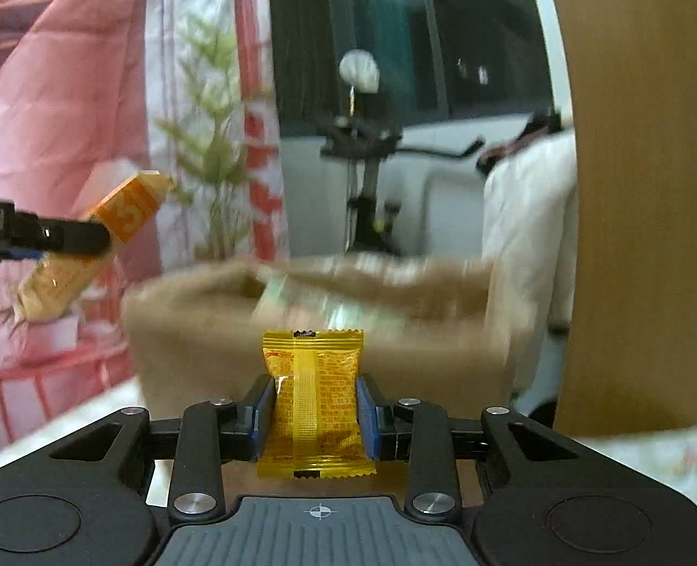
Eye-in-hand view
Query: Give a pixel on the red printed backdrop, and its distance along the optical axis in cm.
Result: (35, 127), 72.5 centimeters
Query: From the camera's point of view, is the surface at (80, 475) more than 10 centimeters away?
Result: No.
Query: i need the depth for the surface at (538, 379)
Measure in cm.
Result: 81.9 centimeters.
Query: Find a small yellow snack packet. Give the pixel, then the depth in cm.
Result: (313, 399), 13.1 centimeters
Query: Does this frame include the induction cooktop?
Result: No.
